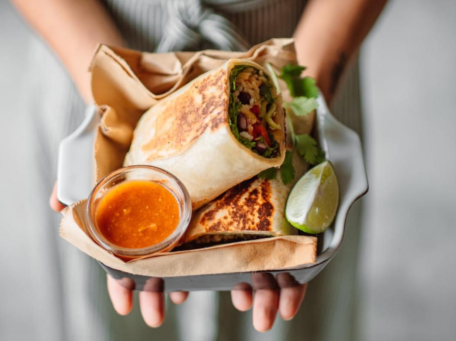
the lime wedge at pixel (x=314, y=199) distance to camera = 0.47 m
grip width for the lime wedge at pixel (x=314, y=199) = 0.03 m
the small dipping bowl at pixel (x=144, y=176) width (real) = 0.07 m
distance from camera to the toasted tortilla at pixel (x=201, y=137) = 0.47 m
